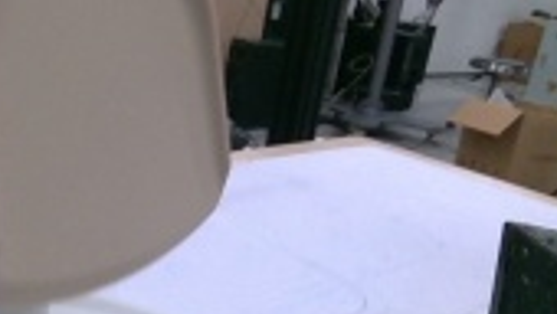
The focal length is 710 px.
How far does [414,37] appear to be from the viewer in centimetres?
418.3

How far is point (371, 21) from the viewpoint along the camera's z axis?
407.9 centimetres

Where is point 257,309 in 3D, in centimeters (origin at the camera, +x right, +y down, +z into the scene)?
(-1.2, 8.1, 38.0)

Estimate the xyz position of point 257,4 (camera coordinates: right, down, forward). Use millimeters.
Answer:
(-128, -782, 3815)

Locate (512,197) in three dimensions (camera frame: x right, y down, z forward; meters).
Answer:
(0.207, 0.039, 0.694)

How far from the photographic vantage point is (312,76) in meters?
1.683

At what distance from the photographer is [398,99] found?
13.937ft

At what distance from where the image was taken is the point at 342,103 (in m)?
4.077

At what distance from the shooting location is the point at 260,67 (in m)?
3.452

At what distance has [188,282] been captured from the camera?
395mm

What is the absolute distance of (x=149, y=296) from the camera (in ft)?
1.208

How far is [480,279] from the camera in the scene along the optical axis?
0.482 metres
